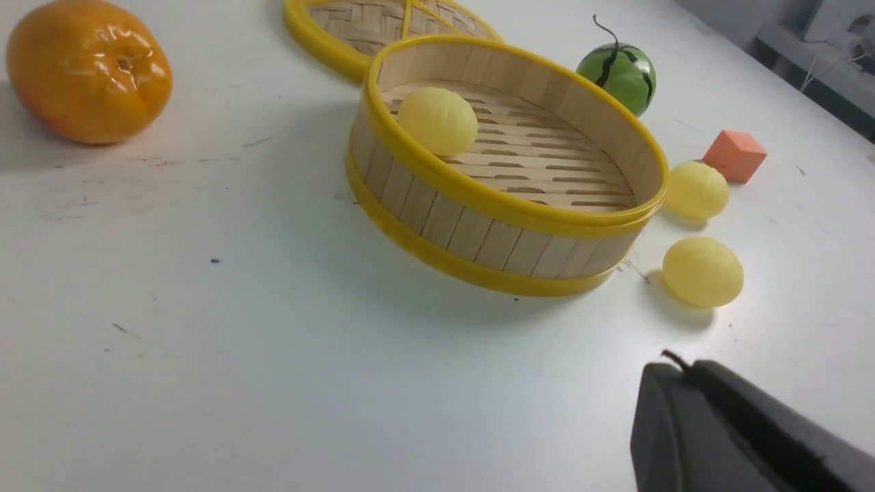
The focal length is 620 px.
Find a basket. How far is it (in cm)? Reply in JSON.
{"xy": [521, 214], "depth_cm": 34.6}
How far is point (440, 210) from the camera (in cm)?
36.1
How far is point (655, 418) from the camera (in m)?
0.103
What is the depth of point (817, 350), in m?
0.454
